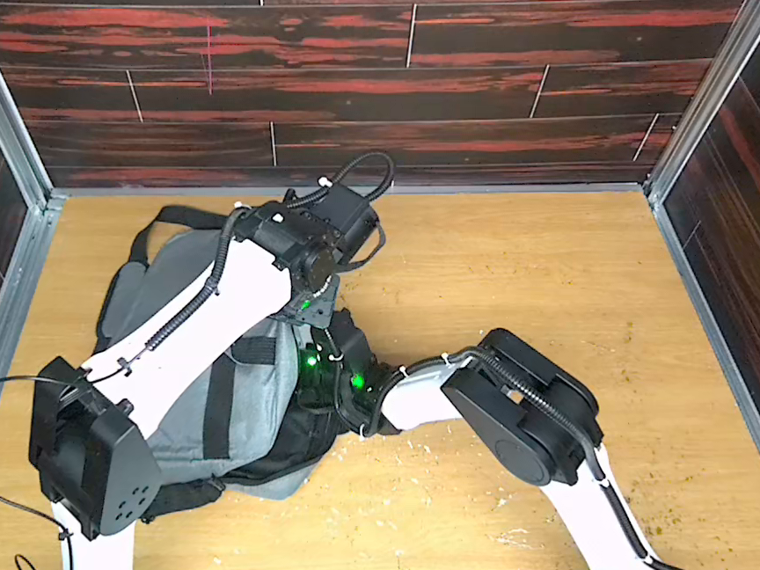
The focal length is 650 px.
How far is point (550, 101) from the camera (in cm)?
109.4
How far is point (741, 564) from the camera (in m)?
0.82
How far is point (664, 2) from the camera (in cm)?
95.8
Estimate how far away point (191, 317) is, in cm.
51.4
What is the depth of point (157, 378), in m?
0.48
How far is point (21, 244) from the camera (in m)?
1.21
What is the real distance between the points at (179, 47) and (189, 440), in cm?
58.8
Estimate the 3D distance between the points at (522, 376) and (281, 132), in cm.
67.4
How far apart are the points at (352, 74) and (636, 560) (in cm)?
75.9
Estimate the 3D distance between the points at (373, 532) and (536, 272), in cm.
52.2
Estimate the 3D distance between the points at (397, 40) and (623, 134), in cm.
47.5
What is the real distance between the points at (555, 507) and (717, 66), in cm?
77.9
